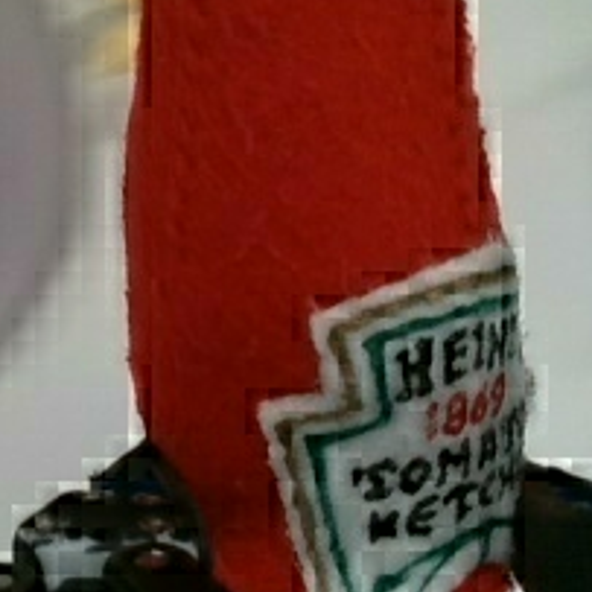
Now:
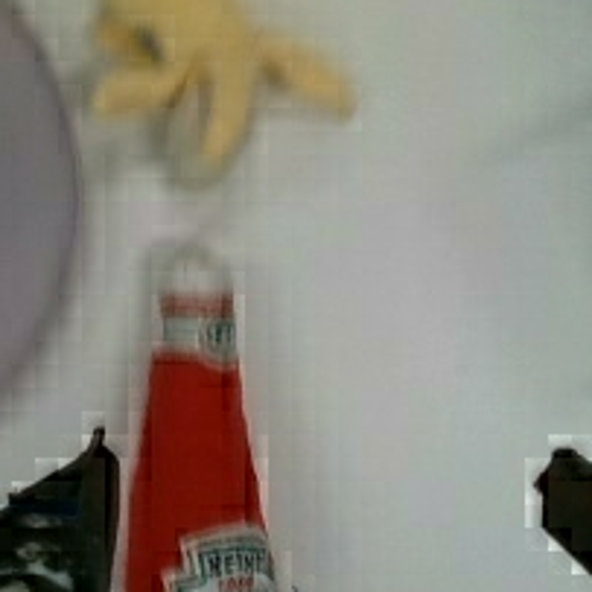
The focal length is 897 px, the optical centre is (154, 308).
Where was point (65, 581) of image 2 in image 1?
on the gripper
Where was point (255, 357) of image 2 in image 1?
hidden
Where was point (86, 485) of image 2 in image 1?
on the gripper
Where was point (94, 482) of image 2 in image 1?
on the gripper
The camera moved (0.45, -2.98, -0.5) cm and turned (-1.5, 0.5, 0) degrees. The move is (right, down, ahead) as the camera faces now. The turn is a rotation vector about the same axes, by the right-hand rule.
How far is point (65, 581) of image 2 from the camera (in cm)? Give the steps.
Same point in image 1: it moves with the camera, so can't triangulate
Depth by eye ≈ 10.8 cm
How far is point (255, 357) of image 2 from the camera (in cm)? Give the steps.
Same point in image 1: hidden, so can't triangulate
Depth by eye ≈ 39.9 cm
